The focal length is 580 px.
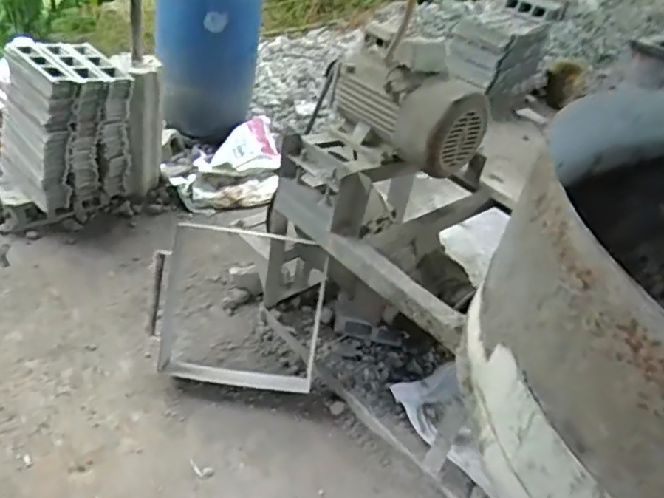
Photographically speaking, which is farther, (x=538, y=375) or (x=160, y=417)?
(x=160, y=417)

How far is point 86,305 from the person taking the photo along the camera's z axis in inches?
79.53

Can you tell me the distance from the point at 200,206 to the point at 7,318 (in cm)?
94.3

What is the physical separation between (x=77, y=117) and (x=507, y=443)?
1.84 metres

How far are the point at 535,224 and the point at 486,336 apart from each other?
272 millimetres

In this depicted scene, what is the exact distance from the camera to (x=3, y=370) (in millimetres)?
1786

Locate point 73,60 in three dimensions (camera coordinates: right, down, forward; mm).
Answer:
(-978, -711, 2194)

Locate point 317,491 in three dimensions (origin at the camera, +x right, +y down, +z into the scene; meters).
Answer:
(-0.040, 0.660, 1.579)

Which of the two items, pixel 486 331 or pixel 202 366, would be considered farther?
pixel 202 366

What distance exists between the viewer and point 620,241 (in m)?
1.33

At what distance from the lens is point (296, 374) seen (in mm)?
1956

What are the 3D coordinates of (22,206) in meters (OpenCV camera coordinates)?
(-1.200, -0.165, 2.247)

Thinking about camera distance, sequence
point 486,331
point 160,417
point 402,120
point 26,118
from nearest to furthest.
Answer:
point 486,331 < point 402,120 < point 160,417 < point 26,118

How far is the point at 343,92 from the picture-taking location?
5.633 feet

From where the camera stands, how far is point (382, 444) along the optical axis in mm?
1730

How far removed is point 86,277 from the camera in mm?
2144

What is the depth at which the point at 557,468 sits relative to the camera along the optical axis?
0.89 m

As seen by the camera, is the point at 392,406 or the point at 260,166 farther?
the point at 260,166

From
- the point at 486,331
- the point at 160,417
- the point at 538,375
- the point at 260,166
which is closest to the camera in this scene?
the point at 538,375

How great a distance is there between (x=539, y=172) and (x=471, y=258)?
1.76 metres

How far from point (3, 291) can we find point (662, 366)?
6.702ft

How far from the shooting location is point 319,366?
1867 mm

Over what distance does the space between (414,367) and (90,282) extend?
47.71 inches
